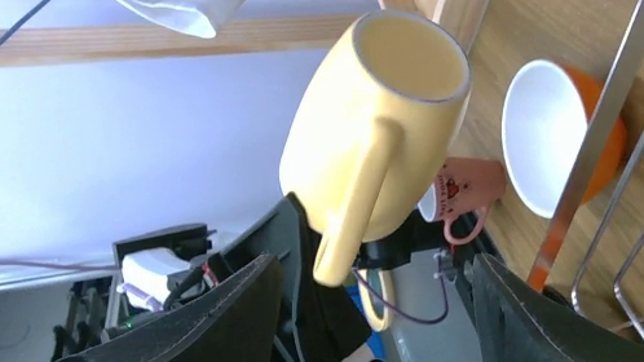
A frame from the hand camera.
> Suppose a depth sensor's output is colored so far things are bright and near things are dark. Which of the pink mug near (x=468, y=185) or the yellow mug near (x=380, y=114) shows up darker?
the yellow mug
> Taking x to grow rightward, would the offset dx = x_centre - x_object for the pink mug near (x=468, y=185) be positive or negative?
negative
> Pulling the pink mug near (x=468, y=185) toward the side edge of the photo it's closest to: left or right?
right
